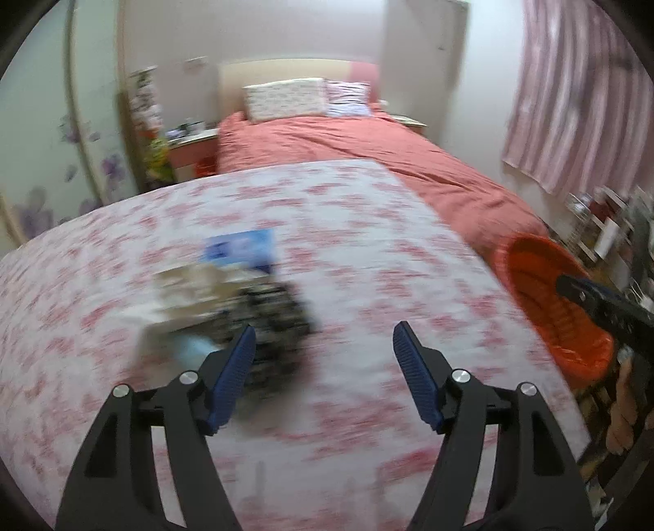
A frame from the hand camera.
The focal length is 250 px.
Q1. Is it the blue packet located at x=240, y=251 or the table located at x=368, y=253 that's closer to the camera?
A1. The blue packet

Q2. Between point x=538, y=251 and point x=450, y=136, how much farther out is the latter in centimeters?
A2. ~225.4 cm

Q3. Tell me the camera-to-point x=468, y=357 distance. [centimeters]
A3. ~17.9 cm

